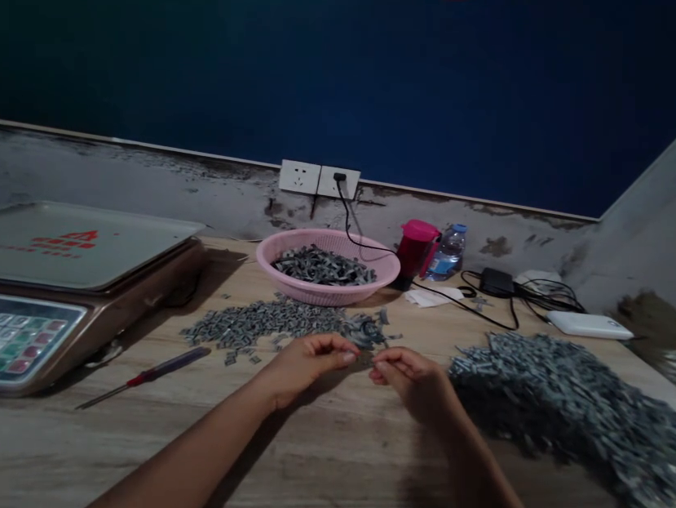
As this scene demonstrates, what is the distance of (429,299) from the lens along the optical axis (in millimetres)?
556

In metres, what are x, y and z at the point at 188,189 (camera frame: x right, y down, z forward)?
(-0.357, -0.208, 0.633)

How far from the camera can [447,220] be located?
0.626m

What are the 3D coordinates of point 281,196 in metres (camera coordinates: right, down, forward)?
(-0.135, -0.186, 0.623)

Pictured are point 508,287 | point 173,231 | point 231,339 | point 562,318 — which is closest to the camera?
point 231,339

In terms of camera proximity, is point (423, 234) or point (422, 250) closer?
point (423, 234)

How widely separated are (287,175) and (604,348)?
0.829 metres

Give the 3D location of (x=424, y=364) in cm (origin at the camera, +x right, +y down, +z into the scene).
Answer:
(9.7, 16.2, 28.7)

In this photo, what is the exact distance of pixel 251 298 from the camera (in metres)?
0.503

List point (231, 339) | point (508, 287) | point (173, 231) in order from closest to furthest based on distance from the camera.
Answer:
1. point (231, 339)
2. point (173, 231)
3. point (508, 287)

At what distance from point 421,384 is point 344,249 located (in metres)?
0.437

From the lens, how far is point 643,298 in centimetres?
66.7

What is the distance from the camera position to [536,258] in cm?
70.1

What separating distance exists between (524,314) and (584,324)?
0.362 feet

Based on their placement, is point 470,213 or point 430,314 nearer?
point 430,314

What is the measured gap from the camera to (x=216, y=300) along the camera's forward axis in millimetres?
489

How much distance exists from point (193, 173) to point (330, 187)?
32.1 centimetres

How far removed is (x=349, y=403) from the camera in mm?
335

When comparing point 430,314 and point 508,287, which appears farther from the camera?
point 508,287

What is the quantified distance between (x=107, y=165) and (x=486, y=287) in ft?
3.201

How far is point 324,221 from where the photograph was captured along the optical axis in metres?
0.666

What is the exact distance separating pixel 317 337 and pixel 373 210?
0.434 m

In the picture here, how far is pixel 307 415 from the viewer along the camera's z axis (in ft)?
1.041
